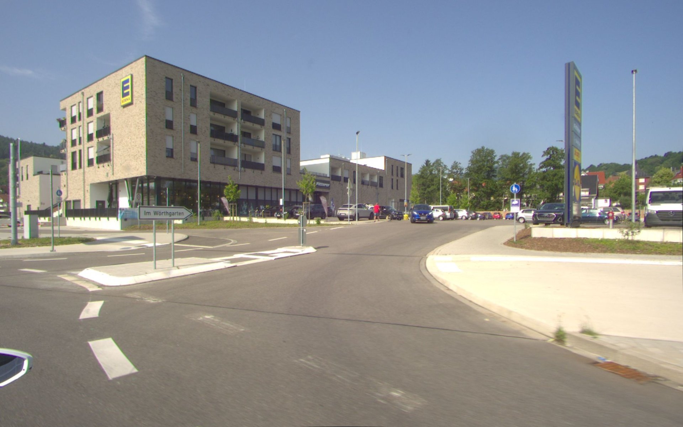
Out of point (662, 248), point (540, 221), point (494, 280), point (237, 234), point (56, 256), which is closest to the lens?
point (494, 280)

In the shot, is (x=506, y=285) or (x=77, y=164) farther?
(x=77, y=164)

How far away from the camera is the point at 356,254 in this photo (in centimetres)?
1511

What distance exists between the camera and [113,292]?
7.96m

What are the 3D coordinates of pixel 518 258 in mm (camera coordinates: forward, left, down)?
(12184, -6154, 1283)

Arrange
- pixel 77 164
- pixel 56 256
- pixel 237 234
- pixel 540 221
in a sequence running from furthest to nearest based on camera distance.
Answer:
1. pixel 77 164
2. pixel 237 234
3. pixel 540 221
4. pixel 56 256

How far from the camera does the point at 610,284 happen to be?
7.62m

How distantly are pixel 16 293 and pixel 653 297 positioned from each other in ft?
42.6

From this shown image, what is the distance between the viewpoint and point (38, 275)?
10297 mm

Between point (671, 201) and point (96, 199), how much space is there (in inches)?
2243

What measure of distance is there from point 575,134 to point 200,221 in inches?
1242

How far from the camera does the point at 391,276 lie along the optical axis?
962cm

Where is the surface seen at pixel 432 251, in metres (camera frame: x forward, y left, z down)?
(15.44, -4.00, 1.33)

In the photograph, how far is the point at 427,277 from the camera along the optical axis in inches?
375

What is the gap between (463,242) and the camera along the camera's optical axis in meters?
17.5

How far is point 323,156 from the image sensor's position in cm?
6982

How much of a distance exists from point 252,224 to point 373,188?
145 ft

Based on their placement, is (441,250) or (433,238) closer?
(441,250)

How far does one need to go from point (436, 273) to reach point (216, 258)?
8920 mm

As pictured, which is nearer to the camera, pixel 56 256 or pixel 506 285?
pixel 506 285

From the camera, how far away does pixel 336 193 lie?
64.8 metres

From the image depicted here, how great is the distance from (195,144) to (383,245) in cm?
3234

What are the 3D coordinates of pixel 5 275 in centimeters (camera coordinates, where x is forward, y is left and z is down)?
(1045, 1005, 160)
